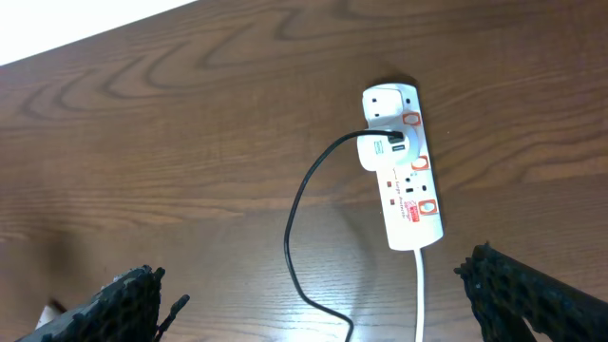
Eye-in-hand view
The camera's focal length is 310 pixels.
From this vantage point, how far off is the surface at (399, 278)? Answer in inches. 15.7
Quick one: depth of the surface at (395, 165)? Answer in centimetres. 35.4
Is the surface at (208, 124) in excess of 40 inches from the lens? no
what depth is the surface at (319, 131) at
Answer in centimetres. 43.6
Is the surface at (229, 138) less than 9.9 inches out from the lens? no
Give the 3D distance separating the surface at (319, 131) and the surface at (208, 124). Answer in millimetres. 179
